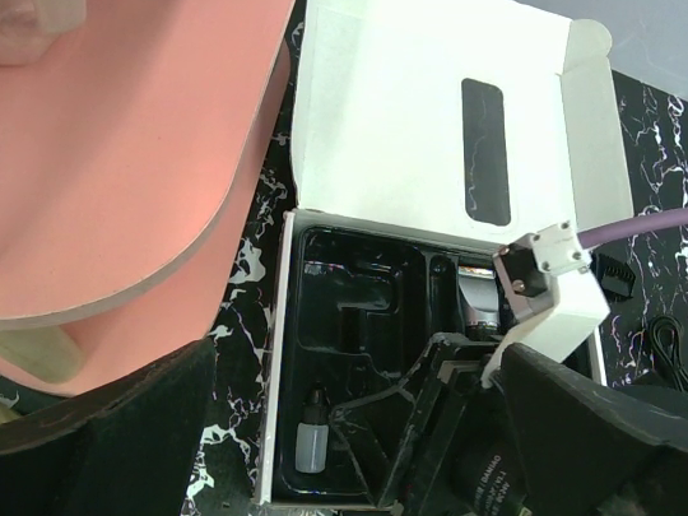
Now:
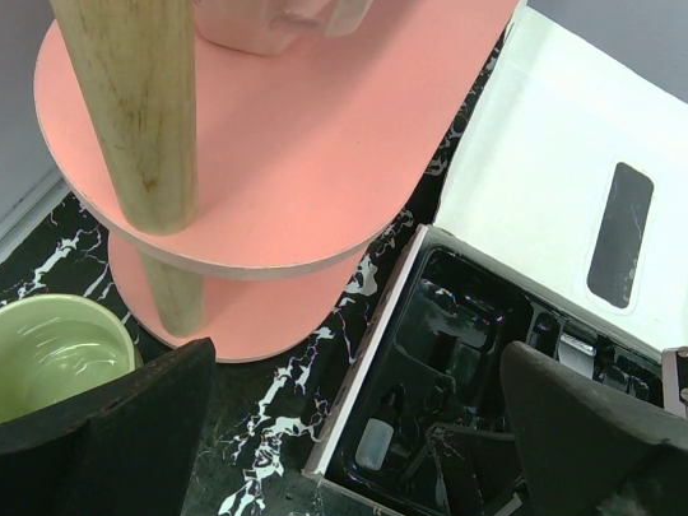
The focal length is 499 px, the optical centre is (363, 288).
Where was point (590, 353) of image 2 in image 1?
[490, 277]
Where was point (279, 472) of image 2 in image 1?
[210, 483]
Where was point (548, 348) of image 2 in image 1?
[449, 286]
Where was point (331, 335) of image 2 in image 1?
[230, 332]
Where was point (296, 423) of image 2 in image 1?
[214, 430]
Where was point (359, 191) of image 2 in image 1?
[173, 192]
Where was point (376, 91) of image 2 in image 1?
[169, 76]
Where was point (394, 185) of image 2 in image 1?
[211, 175]
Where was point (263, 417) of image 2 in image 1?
hidden
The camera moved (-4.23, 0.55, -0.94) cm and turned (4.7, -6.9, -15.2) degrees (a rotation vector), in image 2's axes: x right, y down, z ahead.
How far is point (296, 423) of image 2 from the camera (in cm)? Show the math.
Same point in image 1: (214, 430)
Lens distortion: small
Corrected for the turn = (214, 430) rotated by (-4.7, 6.9, 15.2) degrees = (237, 433)
Shift in x = 237 - 296 = -59 px
Pixels from centre = 237 - 363 = -126 px
Depth = (focal length * move right - pixels from centre * move ahead) / shift = (499 * (-4.23) - (-126) * (-0.94)) / (-59) = (-2110.77 - 118.44) / (-59) = -2229.21 / (-59) = 37.8 cm
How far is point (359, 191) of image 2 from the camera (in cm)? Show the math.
Same point in image 1: (173, 192)
Lens distortion: small
Corrected for the turn = (173, 192) rotated by (-4.7, 6.9, 15.2) degrees = (265, 200)
Shift in x = 265 - 359 = -94 px
Pixels from centre = 265 - 363 = -98 px
Depth = (focal length * move right - pixels from centre * move ahead) / shift = (499 * (-4.23) - (-98) * (-0.94)) / (-94) = (-2110.77 - 92.12) / (-94) = -2202.89 / (-94) = 23.4 cm
